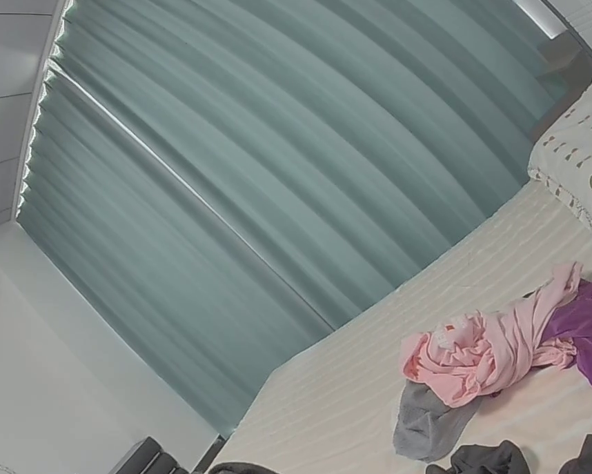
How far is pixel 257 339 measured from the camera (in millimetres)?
2255

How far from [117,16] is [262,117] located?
42.62 inches

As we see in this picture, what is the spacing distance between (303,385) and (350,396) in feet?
1.35

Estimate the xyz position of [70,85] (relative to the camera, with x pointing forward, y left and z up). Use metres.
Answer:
(2.025, 1.435, 1.081)

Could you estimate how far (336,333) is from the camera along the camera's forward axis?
1.63 meters

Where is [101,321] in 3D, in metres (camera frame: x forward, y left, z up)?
(2.729, 1.681, -0.711)

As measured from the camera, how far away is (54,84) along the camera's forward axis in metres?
2.06

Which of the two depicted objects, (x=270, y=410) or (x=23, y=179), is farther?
(x=23, y=179)

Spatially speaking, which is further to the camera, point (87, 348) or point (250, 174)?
point (87, 348)

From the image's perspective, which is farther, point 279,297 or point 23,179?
point 23,179

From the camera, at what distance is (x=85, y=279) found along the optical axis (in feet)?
8.81

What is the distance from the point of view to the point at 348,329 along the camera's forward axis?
60.02 inches

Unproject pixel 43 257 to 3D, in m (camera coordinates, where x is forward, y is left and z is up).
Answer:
(2.733, 2.291, -0.120)

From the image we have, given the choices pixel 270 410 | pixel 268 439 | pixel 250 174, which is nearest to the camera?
pixel 268 439

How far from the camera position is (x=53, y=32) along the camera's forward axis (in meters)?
1.88

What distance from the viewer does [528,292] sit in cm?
74.8

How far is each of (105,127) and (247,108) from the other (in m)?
1.01

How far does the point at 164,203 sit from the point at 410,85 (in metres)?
1.50

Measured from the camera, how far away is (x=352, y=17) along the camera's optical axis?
1.49 m

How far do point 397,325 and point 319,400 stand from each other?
0.36 meters

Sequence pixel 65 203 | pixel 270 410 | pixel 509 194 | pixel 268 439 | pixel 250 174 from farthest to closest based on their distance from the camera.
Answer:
pixel 65 203
pixel 250 174
pixel 509 194
pixel 270 410
pixel 268 439

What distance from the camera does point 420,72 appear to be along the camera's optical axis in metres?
1.49

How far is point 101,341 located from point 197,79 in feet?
7.29
